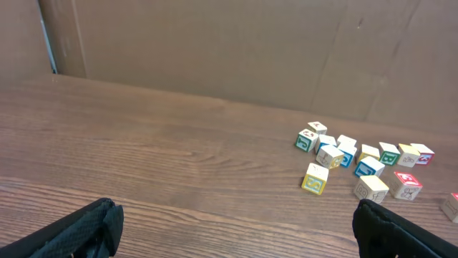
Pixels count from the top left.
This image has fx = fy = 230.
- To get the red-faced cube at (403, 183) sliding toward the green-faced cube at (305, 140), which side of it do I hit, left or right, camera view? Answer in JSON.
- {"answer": "right"}
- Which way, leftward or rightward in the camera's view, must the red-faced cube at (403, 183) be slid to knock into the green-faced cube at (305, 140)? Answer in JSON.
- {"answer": "leftward"}
